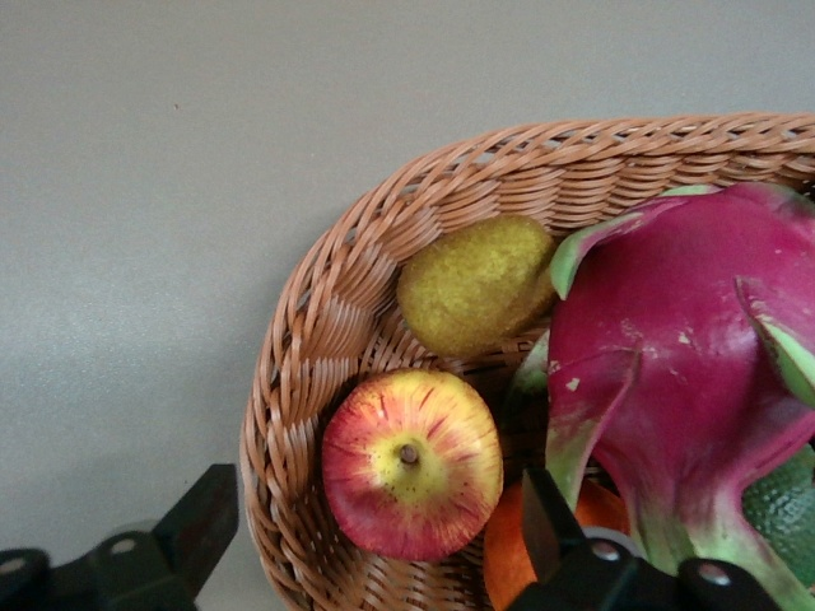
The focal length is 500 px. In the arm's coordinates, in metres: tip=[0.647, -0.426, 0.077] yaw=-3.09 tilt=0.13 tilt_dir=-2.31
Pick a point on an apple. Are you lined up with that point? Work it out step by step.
Apple: pixel (411, 448)
Going straight down, the gripper lands at: (379, 486)
Offset right in the image ~ 0.012 m
Offset up in the image ~ 0.013 m
Image right, in the arm's axes = (cos(yaw), sin(yaw)) = (cos(-3.09), sin(-3.09)) = (-0.999, -0.052)
Image up, in the arm's axes = (-sin(yaw), cos(yaw)) = (0.052, -0.999)
Move = offset right * image right + offset up * image up = 0.012 * (-0.999, -0.052) + 0.013 * (0.052, -0.999) = (-0.011, -0.014) m
Goal = tip + move = (0.647, -0.426) + (-0.011, -0.014) = (0.636, -0.440) m
Distance to move = sqrt((-0.011)**2 + (-0.014)**2) = 0.018 m
Lined up (within 0.02 m)? 0.018 < 0.02, so yes
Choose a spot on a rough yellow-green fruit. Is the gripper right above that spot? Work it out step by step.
Rough yellow-green fruit: pixel (474, 287)
Going straight down, the gripper lands at: (379, 486)
Offset right in the image ~ 0.037 m
Offset up in the image ~ 0.070 m
Image right, in the arm's axes = (cos(yaw), sin(yaw)) = (cos(-3.09), sin(-3.09)) = (-0.999, -0.052)
Image up, in the arm's axes = (-sin(yaw), cos(yaw)) = (0.052, -0.999)
Move = offset right * image right + offset up * image up = 0.037 * (-0.999, -0.052) + 0.070 * (0.052, -0.999) = (-0.033, -0.072) m
Goal = tip + move = (0.647, -0.426) + (-0.033, -0.072) = (0.614, -0.498) m
Distance to move = sqrt((-0.033)**2 + (-0.072)**2) = 0.079 m
Lined up (within 0.02 m)? 0.079 >= 0.02, so no
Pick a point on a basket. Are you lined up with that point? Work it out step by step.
Basket: pixel (569, 175)
Going straight down, the gripper lands at: (379, 486)
Offset right in the image ~ 0.078 m
Offset up in the image ~ 0.114 m
Image right, in the arm's axes = (cos(yaw), sin(yaw)) = (cos(-3.09), sin(-3.09)) = (-0.999, -0.052)
Image up, in the arm's axes = (-sin(yaw), cos(yaw)) = (0.052, -0.999)
Move = offset right * image right + offset up * image up = 0.078 * (-0.999, -0.052) + 0.114 * (0.052, -0.999) = (-0.072, -0.118) m
Goal = tip + move = (0.647, -0.426) + (-0.072, -0.118) = (0.575, -0.544) m
Distance to move = sqrt((-0.072)**2 + (-0.118)**2) = 0.138 m
Lined up (within 0.02 m)? 0.138 >= 0.02, so no
